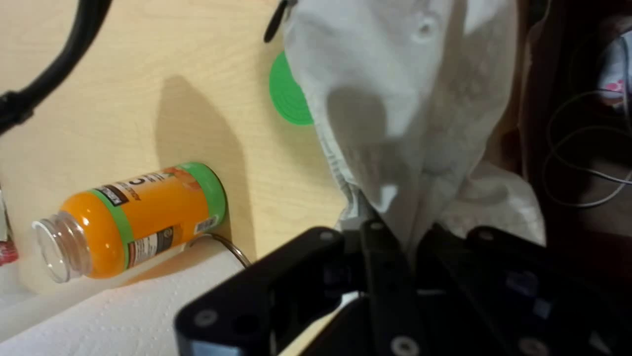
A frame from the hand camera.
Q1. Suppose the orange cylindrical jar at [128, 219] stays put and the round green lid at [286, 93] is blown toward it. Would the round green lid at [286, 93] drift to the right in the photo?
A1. No

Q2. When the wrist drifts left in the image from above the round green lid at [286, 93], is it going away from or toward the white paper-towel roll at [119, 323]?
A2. Toward

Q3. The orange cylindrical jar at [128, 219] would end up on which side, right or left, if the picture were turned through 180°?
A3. Right

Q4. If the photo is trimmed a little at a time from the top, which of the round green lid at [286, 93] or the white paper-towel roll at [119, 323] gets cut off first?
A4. The round green lid

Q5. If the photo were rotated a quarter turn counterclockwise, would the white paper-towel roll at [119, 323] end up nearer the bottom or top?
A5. Bottom

